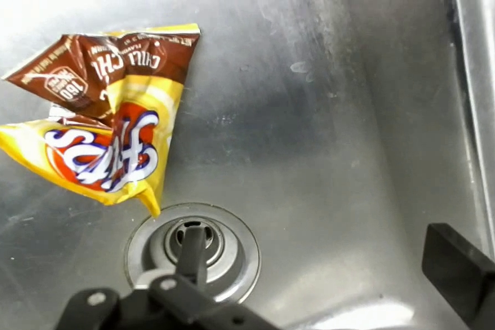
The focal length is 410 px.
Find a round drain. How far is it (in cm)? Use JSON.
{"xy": [159, 234], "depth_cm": 34.5}
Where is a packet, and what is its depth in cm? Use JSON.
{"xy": [110, 75], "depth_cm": 22.1}
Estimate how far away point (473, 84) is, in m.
0.177
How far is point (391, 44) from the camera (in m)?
0.219
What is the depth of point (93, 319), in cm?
9.7
